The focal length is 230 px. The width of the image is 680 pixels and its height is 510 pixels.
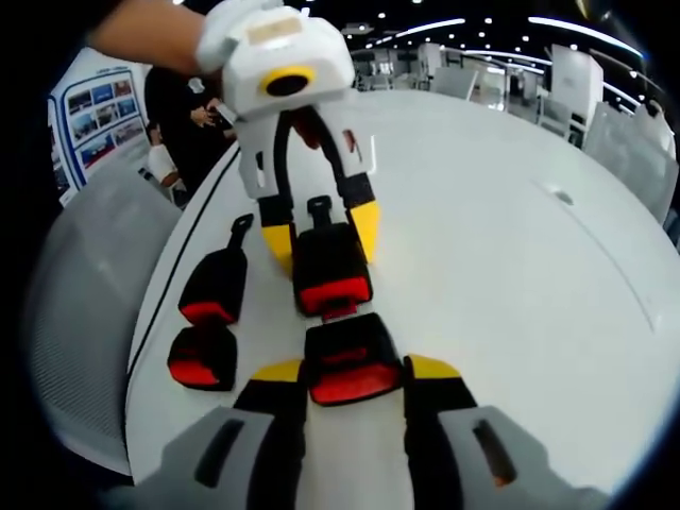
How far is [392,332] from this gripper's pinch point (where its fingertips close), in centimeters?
3.3

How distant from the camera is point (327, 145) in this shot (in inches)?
5.57

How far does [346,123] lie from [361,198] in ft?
0.175

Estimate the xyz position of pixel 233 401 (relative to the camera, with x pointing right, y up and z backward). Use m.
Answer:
(-0.078, -0.096, -0.117)

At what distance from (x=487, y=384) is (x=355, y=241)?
0.448ft

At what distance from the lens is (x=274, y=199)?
14.7 centimetres

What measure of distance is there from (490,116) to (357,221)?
850 mm

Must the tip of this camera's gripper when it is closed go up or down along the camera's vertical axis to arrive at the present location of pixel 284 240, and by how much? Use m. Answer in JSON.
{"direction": "up", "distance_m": 0.076}

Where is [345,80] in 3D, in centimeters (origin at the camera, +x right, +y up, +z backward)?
(-0.1, 9.0, -8.6)

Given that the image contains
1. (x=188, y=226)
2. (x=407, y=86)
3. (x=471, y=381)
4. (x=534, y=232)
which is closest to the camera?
(x=471, y=381)

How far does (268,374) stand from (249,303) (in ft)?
0.323

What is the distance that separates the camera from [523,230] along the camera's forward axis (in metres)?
0.184

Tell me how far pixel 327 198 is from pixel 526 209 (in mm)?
243

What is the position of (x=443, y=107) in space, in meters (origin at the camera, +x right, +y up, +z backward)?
(0.365, 0.580, -0.652)

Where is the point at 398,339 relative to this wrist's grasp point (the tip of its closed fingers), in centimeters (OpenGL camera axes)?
(2.9, 1.1, -1.1)

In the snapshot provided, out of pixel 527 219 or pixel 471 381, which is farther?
pixel 527 219

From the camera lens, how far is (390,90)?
3.786 feet

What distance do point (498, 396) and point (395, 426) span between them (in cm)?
6.7

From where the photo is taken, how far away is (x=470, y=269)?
16.4 cm

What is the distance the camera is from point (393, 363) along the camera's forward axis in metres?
0.099

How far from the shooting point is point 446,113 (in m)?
0.571

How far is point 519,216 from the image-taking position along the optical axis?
199 millimetres

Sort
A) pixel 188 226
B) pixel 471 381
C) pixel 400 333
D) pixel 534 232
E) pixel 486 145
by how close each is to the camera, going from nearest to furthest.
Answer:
1. pixel 471 381
2. pixel 400 333
3. pixel 534 232
4. pixel 188 226
5. pixel 486 145

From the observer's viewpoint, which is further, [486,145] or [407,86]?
[407,86]

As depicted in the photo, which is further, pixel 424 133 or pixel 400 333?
pixel 424 133

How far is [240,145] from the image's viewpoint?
0.125m

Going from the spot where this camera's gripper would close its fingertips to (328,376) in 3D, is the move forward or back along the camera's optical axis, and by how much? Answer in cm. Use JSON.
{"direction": "back", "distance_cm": 2.9}
